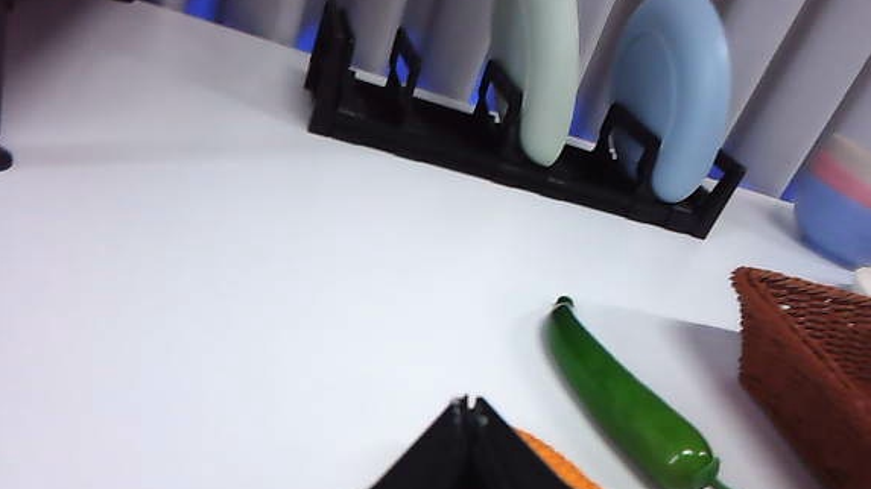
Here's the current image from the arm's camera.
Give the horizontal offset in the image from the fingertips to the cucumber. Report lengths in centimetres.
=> Best guess: 8.0 centimetres right.
